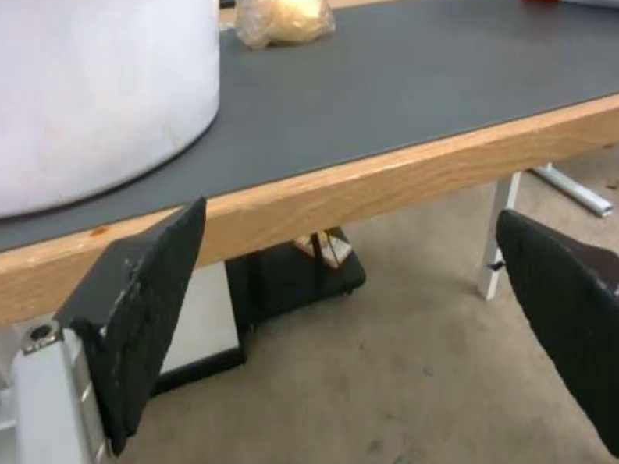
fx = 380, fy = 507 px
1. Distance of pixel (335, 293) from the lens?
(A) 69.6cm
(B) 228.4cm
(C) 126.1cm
(C)
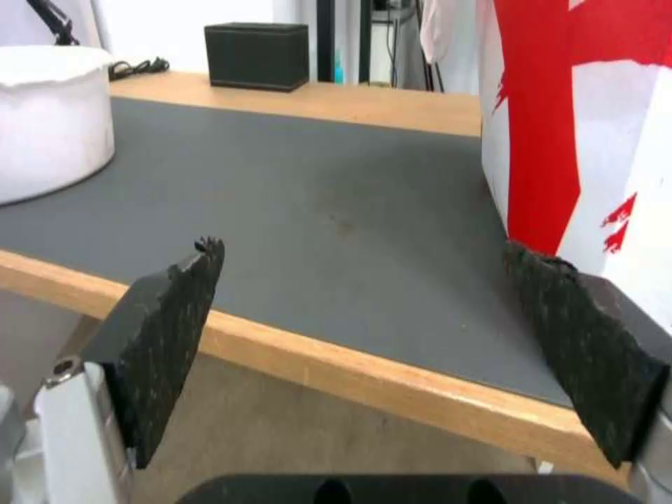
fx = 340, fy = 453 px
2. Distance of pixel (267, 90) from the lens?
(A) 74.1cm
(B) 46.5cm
(A)
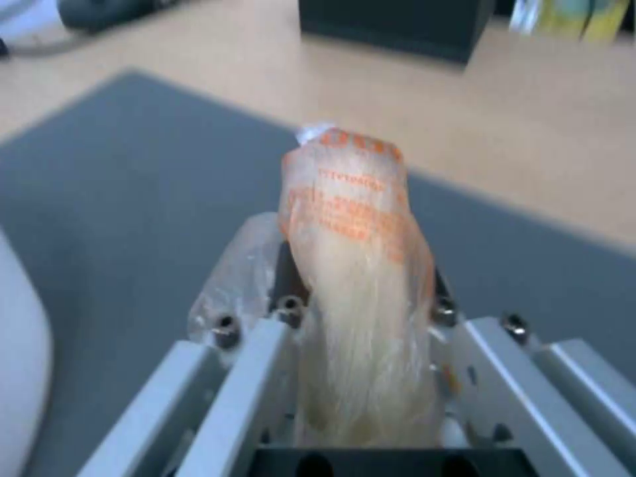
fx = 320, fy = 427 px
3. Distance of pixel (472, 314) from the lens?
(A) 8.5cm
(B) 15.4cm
(B)
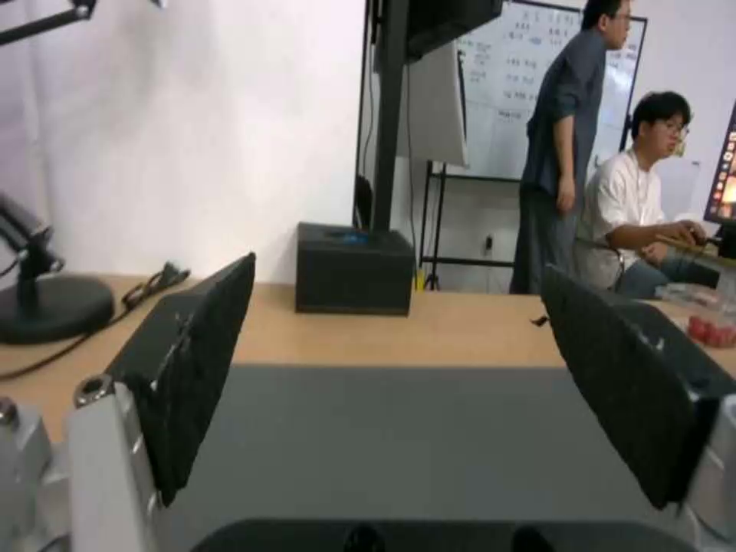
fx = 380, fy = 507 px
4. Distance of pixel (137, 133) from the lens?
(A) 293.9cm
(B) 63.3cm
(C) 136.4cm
(B)
